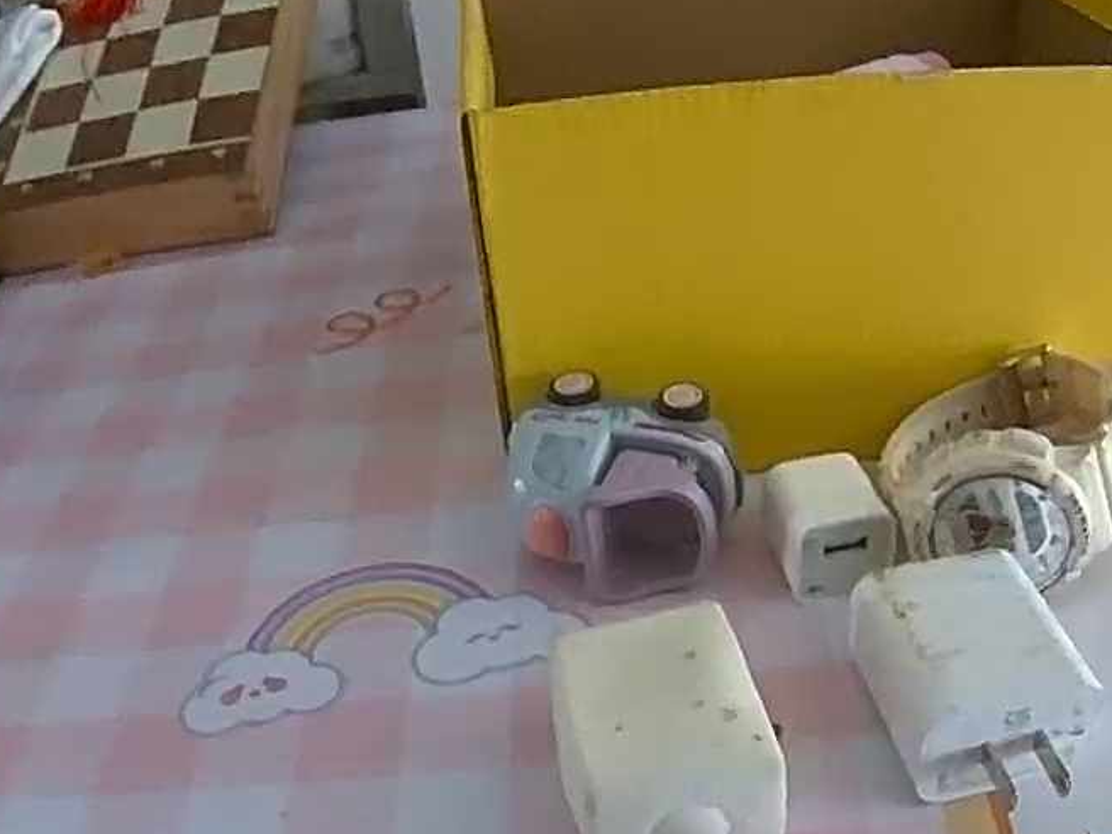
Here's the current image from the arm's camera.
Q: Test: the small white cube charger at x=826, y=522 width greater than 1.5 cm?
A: yes
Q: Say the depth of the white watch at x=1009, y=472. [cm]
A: 28.5
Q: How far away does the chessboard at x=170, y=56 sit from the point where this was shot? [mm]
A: 545
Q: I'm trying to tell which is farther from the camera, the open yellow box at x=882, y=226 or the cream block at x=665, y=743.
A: open yellow box
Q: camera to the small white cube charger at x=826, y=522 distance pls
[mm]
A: 308
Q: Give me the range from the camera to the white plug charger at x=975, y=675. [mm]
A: 260
